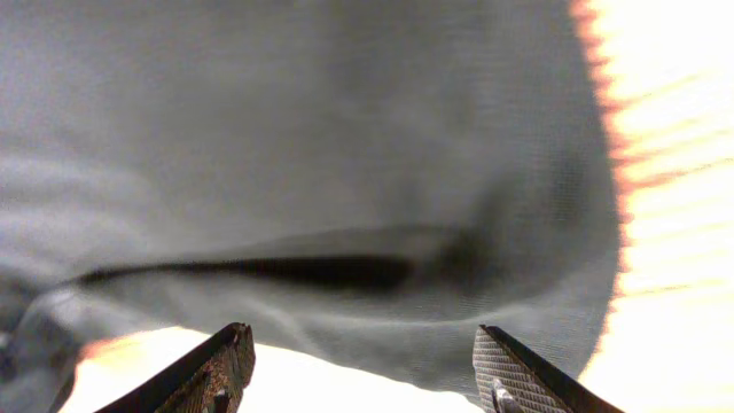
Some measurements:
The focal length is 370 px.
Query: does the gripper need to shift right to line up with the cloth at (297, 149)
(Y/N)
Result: N
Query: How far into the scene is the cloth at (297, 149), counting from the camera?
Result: 11.3 centimeters
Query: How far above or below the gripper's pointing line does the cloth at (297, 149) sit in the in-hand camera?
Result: 4.0 centimeters up
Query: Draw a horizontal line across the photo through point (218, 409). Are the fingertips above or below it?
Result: above
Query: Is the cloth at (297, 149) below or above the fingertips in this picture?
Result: above
